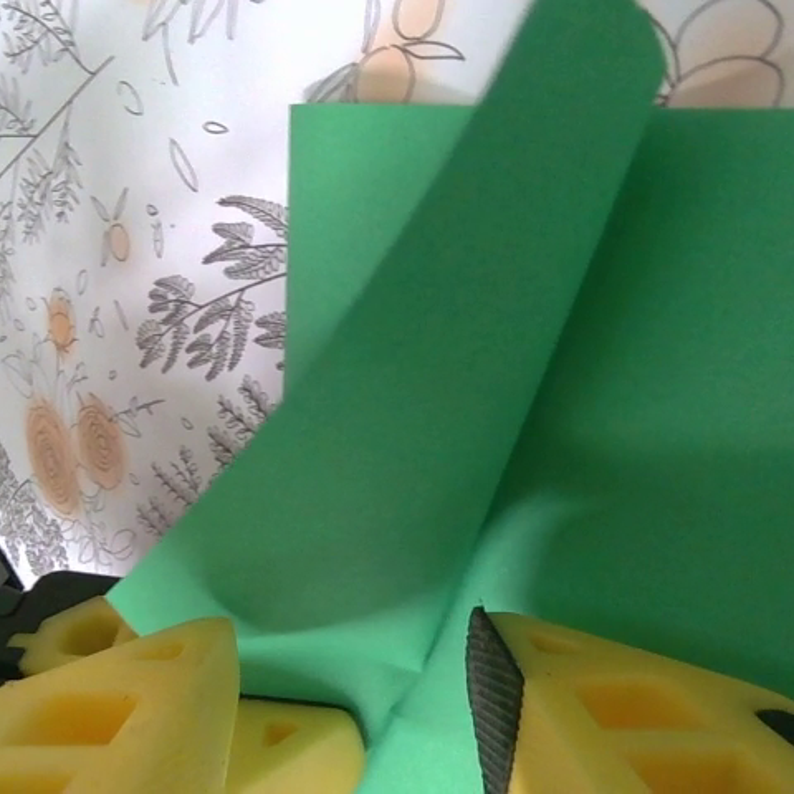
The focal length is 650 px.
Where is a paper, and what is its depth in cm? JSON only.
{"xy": [334, 561], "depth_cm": 9.9}
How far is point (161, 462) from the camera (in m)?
0.170
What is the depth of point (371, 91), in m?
0.099
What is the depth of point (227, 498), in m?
0.096
